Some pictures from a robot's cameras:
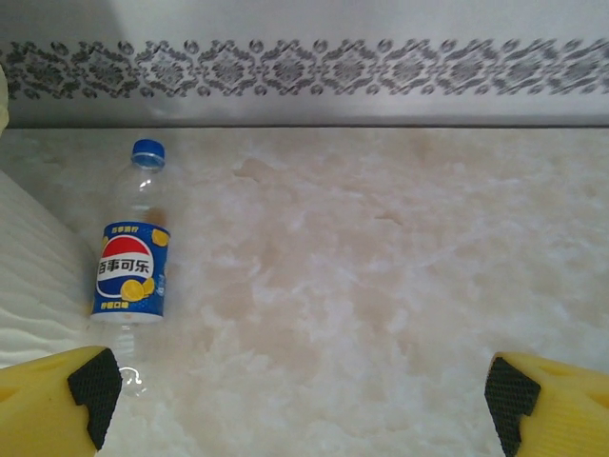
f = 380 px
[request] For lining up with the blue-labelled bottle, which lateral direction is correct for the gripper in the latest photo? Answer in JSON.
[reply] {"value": "left"}
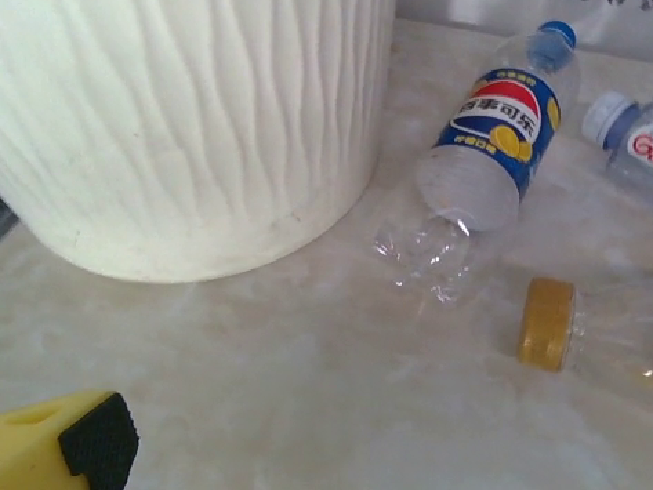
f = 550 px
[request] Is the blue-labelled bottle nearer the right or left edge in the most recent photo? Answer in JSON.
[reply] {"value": "right"}
